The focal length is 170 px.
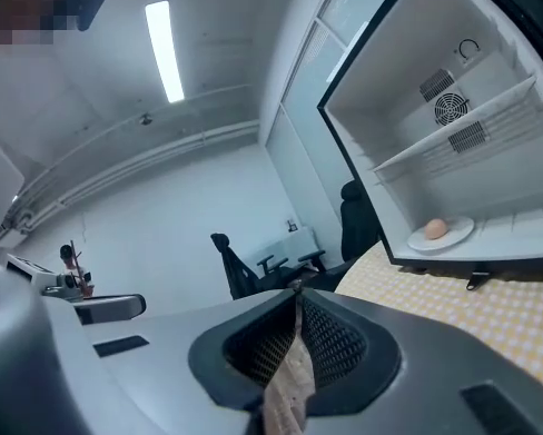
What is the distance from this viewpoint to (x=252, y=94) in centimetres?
250.2

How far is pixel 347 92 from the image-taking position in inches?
11.88

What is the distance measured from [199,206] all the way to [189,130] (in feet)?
4.526

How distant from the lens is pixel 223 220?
278.2 cm

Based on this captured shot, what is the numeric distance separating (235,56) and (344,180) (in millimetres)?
2460

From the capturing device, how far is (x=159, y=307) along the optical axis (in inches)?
95.54

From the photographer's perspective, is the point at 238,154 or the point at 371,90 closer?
the point at 371,90

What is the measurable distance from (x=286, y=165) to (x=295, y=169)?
10.60 inches

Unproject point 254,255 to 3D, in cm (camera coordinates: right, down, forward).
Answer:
(-24.4, 52.4, 233.8)

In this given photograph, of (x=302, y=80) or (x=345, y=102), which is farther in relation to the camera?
(x=302, y=80)

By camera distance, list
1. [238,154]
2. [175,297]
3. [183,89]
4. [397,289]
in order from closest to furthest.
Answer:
[397,289]
[183,89]
[175,297]
[238,154]

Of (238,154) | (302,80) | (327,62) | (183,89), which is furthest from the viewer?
(238,154)

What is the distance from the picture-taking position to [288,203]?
9.749 feet

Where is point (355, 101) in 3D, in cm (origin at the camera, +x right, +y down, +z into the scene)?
(20.0, -29.0, 33.1)

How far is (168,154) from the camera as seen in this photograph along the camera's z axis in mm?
2482

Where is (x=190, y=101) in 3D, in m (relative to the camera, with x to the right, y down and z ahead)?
(-1.360, -1.819, 2.309)

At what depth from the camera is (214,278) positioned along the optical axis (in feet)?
8.614

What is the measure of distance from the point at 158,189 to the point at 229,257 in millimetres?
2075

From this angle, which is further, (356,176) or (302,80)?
(302,80)

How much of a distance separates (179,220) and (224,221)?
2.430 ft

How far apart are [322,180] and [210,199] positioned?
187.5 cm

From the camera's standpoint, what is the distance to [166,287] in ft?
8.190

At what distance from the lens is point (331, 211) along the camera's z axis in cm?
187.6
